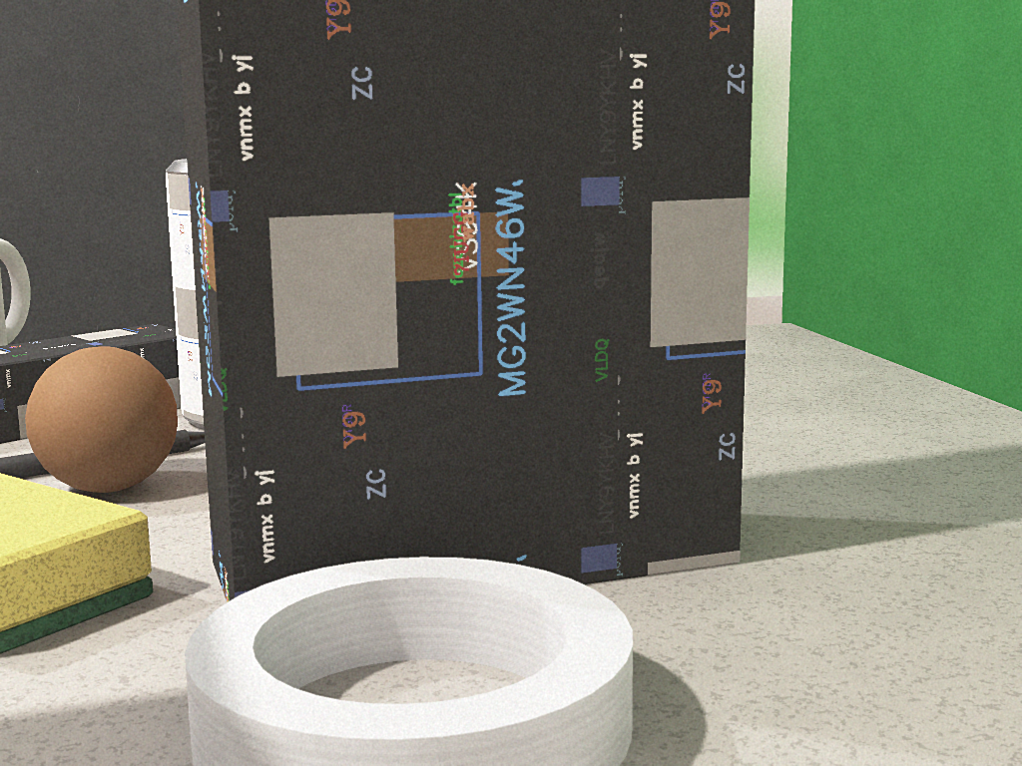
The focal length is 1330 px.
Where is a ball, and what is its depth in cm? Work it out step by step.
Pixel: (101, 419)
Endpoints: (25, 419), (177, 419)
Size in the image = 177 - 25 = 152 px
True size ≈ 5.5 cm
Distance = focal length * true size / size in the image = 1330 * 5.5 / 152 = 48.1 cm
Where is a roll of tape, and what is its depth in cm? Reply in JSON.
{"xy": [412, 626], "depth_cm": 36.4}
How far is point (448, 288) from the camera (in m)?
0.39
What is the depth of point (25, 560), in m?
0.38
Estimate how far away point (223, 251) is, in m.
0.36
